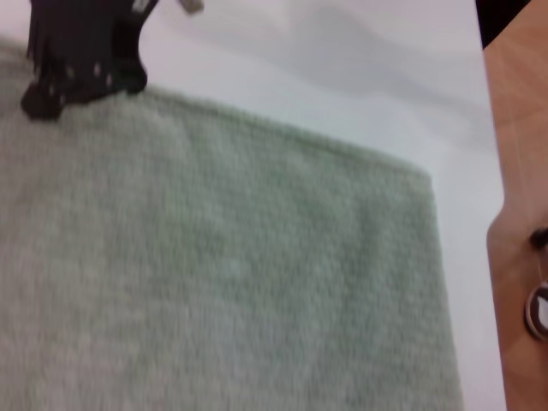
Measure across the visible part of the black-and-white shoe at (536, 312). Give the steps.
Actual span ≈ 12.9 cm
Endpoints: (536, 288), (536, 337)
Apparent span = 337 - 288 = 49 px
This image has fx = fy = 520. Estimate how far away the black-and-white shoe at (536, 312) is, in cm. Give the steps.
Depth = focal length × actual span / apparent span = 520 × 12.9 / 49 = 136.9 cm
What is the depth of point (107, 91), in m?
0.305
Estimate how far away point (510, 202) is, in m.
1.561
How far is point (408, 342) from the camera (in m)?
0.326
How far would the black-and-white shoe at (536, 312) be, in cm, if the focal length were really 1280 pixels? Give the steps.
Depth = focal length × actual span / apparent span = 1280 × 12.9 / 49 = 337.0 cm
